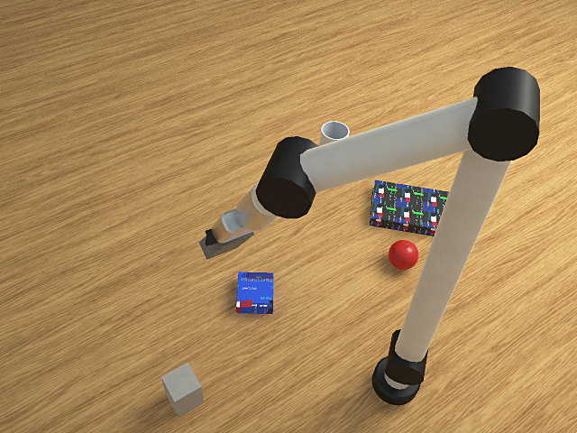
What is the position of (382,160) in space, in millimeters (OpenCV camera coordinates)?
(106, -63, 622)

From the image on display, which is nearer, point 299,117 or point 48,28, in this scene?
point 299,117

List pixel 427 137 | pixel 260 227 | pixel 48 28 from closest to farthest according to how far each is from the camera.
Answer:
pixel 427 137, pixel 260 227, pixel 48 28

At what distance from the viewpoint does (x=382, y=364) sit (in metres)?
1.092

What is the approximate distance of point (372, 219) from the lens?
4.434 ft

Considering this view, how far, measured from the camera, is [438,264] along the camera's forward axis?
0.769 metres

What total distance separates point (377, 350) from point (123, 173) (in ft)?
2.546

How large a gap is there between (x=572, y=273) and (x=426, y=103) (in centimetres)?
67.0

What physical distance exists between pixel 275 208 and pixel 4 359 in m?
0.737

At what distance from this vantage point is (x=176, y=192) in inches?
55.18

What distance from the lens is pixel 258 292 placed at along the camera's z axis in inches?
46.92

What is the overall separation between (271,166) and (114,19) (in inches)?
59.16

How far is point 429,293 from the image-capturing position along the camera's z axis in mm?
820

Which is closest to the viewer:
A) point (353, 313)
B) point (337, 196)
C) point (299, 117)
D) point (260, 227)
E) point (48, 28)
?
point (260, 227)

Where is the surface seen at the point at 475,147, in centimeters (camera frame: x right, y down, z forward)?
(20.0, -7.4, 59.3)

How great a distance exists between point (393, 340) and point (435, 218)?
437mm

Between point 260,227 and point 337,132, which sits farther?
point 337,132

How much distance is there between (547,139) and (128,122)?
121.5 centimetres

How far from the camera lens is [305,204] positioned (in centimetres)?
65.8

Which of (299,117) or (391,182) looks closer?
(391,182)

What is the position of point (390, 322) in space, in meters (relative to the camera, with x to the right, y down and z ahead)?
(0.221, 0.228, 1.196)

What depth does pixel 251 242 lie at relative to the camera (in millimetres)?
1314

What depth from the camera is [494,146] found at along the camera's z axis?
585 mm
